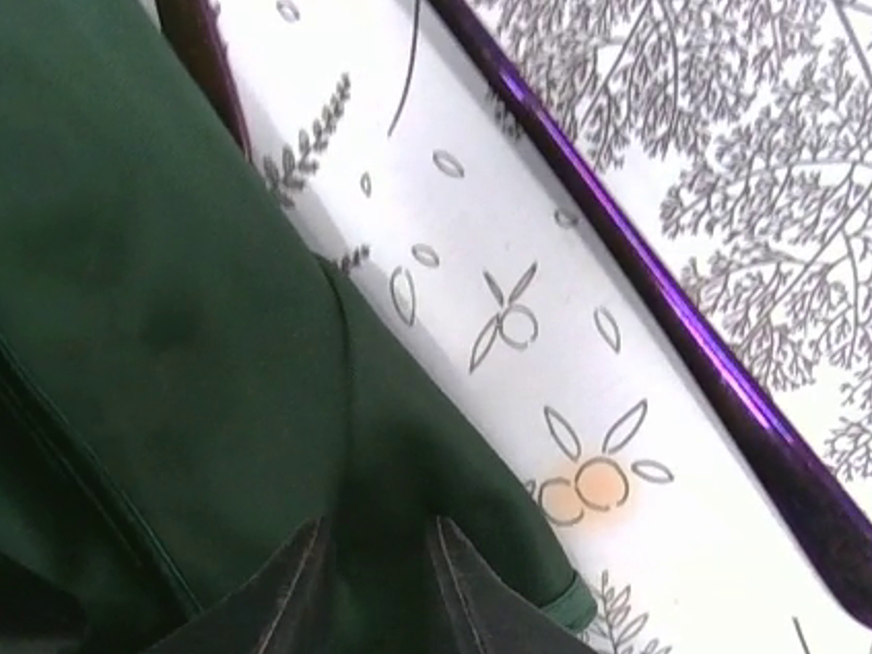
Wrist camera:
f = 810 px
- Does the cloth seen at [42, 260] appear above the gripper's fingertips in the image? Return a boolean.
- True.
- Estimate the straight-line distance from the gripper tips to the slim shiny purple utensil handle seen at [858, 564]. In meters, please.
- 0.082 m.
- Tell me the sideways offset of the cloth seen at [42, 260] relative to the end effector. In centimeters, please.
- Left by 6.2 cm.
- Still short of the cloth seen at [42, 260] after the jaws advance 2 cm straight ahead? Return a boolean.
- True
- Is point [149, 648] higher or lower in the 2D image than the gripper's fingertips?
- Lower.
